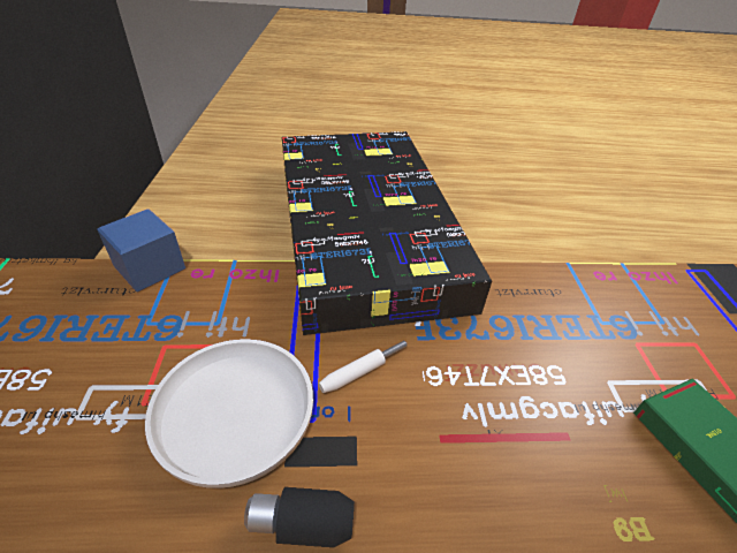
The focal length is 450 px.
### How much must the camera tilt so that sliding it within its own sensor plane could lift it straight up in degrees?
Approximately 43 degrees

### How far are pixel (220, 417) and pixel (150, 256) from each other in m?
Approximately 0.118 metres

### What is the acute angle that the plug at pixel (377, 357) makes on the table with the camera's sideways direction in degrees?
Approximately 34 degrees

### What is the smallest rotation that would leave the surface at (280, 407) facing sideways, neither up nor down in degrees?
Approximately 90 degrees

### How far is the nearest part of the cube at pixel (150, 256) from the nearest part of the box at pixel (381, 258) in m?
Approximately 0.073 metres

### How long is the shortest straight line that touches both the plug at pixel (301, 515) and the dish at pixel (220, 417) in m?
Approximately 0.008 metres

